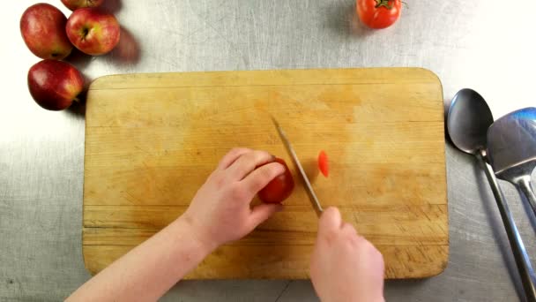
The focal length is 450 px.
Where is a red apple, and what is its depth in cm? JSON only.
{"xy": [55, 84], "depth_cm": 64.2}
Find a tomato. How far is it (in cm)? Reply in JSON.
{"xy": [278, 186], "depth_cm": 57.8}
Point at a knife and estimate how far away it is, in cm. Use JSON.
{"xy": [300, 169], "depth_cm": 60.5}
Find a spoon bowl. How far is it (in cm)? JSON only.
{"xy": [469, 121], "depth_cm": 65.8}
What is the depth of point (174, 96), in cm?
65.1
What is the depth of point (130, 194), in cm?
64.2
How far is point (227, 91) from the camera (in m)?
0.65
